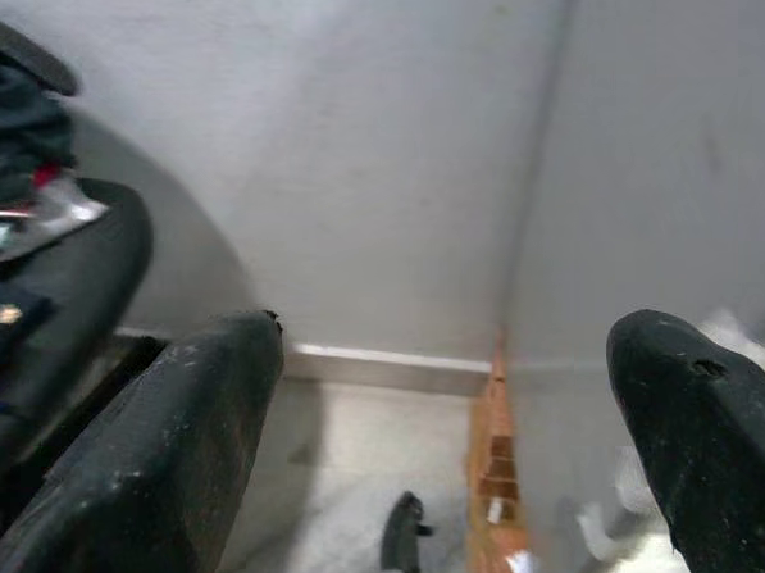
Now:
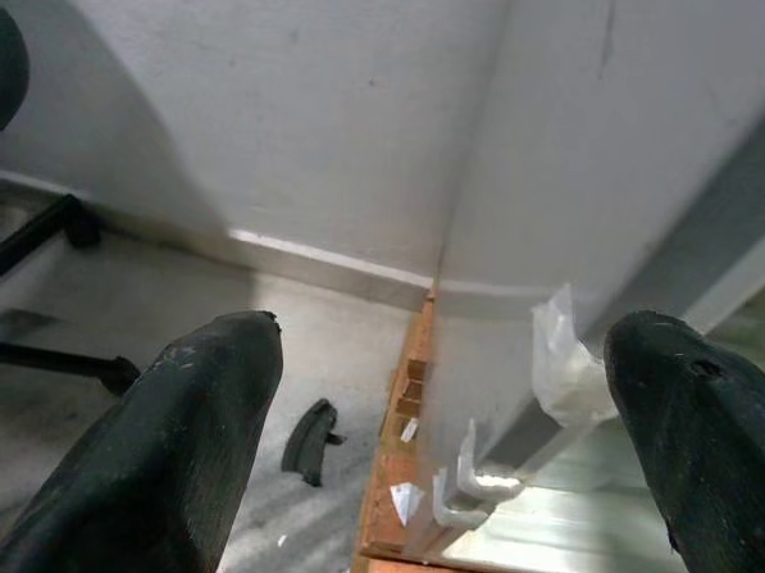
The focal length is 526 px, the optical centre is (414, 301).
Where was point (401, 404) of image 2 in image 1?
[484, 485]
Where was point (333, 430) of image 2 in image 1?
[422, 521]
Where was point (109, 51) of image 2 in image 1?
[198, 209]
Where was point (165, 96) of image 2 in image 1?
[245, 238]
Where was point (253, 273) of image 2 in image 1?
[319, 384]
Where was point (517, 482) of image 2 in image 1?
hidden
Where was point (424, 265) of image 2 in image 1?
[480, 351]
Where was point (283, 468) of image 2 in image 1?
[382, 567]
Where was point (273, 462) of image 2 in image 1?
[371, 562]
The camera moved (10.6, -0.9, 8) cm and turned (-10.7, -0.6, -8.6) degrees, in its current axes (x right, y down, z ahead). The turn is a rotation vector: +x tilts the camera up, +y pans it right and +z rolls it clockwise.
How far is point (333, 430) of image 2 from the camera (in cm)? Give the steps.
Match in image 1: (422, 521)
Lens distortion: small
With the camera's turn undone = (422, 521) rotated by (10.7, 0.6, 8.6) degrees = (403, 412)
Disparity in x = 403 - 333 = 70 px
Pixels from centre = 403 - 414 = -11 px
Depth = (focal length · move right - pixels from centre · move ahead) / disparity = (526 · 10.6 - (-11) · 8) / 70 = (5575.6 - (-88)) / 70 = 5663.6 / 70 = 80.9 cm
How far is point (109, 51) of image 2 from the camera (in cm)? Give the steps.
Match in image 1: (198, 209)
Lens distortion: small
With the camera's turn undone = (198, 209) rotated by (10.7, 0.6, 8.6) degrees = (217, 71)
Disparity in x = 217 - 109 = 108 px
Pixels from centre = 217 - 414 = -197 px
Depth = (focal length · move right - pixels from centre · move ahead) / disparity = (526 · 10.6 - (-197) · 8) / 108 = (5575.6 - (-1576)) / 108 = 7151.6 / 108 = 66.2 cm
